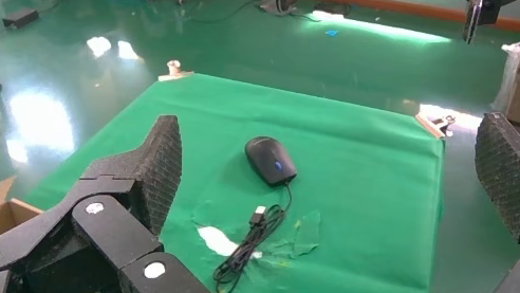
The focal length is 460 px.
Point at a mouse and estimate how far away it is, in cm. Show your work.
Position in the image: (272, 158)
Edges: (253, 170), (286, 151)
Size in pixels = sqrt((286 - 253)^2 + (170 - 151)^2) = 38 px
Actual size: about 5.9 cm
Depth = focal length * actual size / size in pixels = 460 * 5.9 / 38 = 71.4 cm
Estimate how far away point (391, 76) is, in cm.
227.3
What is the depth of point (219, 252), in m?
0.587
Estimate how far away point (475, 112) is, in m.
2.028
